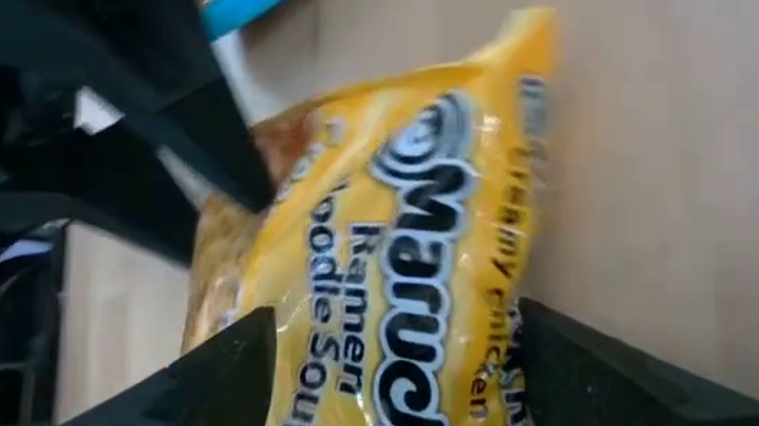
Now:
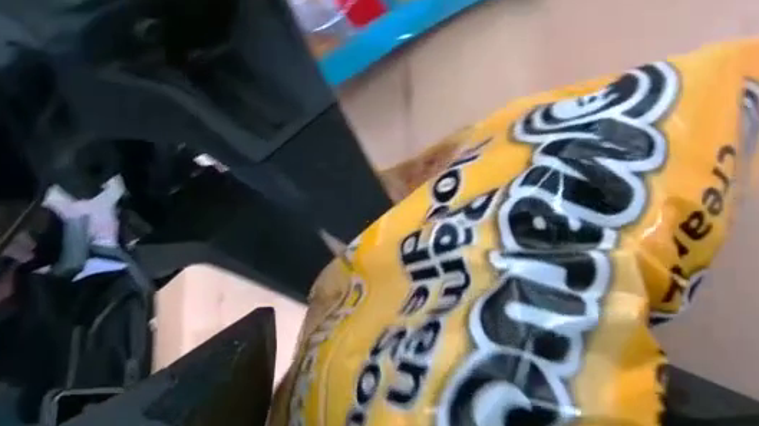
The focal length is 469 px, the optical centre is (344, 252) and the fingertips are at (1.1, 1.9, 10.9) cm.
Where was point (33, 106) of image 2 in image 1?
out of view
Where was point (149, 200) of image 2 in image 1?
[5, 147]
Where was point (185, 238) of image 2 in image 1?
[47, 190]
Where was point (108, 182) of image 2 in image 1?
out of view
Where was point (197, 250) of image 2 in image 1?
[62, 204]
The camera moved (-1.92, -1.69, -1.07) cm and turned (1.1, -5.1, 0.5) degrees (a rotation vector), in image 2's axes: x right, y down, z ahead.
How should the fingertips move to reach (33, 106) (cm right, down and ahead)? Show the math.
Same point in image 1: out of view, so can't triangulate
Depth ~ 12.3 cm
Right of the camera ~ -8.3 cm
Down from the camera ~ -3.9 cm
Offset = (right, down, depth) - fingertips = (-8.3, -3.9, 12.3) - (1.1, 1.9, 10.9) = (-9.4, -5.8, 1.4) cm
Would the fingertips close on that exact spot? no
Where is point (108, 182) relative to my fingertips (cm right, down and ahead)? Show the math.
Same point in image 1: out of view, so can't triangulate
Depth ~ 15.6 cm
Right of the camera = (x - centre x) * depth / focal length = (108 - 344) * 15.6 / 469 = -7.8 cm
Down from the camera = (y - centre y) * depth / focal length = (182 - 252) * 15.6 / 469 = -2.3 cm
Offset = (right, down, depth) - fingertips = (-7.8, -2.3, 15.6) - (1.1, 1.9, 10.9) = (-8.9, -4.2, 4.7) cm
Would the fingertips close on that exact spot? no
